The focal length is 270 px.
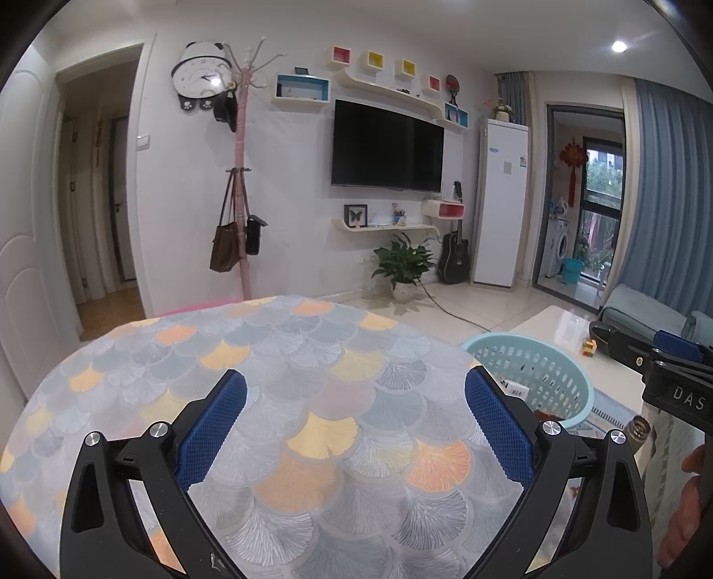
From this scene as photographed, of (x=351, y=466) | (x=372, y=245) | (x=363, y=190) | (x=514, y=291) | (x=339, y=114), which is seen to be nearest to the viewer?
(x=351, y=466)

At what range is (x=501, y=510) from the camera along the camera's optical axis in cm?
12.2

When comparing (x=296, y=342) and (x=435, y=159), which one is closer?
(x=296, y=342)

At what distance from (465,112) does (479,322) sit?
1.980m

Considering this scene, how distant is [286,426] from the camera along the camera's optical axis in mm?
195

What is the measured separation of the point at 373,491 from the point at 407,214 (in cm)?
223.6

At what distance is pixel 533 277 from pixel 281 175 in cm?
273.1

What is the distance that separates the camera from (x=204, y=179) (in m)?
1.319

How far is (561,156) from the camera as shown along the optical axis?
9.272ft

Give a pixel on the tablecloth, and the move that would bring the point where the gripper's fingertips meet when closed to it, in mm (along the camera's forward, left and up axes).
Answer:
[268,401], offset (88, 77, -58)

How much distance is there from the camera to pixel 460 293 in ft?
7.864

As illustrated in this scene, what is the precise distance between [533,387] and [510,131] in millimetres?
2521

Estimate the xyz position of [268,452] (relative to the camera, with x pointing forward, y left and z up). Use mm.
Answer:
(171, 64, -116)

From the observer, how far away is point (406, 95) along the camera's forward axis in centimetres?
165.9

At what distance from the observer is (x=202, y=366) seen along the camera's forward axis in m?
0.250

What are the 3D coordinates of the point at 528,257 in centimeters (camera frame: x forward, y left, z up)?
(254.2, -186.4, 41.2)

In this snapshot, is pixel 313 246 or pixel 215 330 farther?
pixel 313 246

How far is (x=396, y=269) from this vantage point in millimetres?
2005
